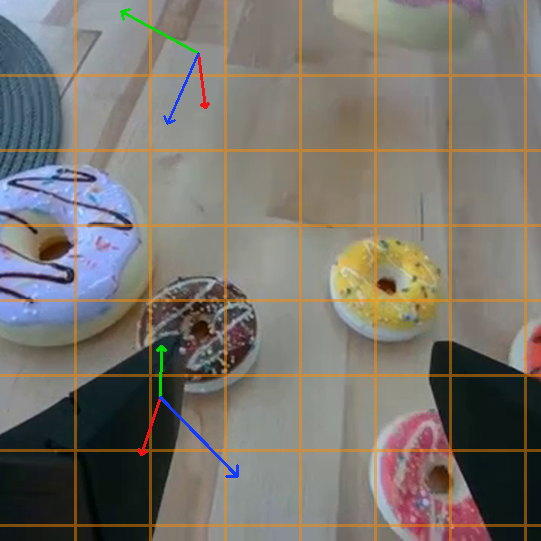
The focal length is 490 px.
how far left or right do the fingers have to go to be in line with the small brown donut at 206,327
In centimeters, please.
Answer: Looks like 3.5 cm left.
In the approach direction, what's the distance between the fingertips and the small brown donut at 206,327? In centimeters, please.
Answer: The small brown donut at 206,327: 7.3 cm.
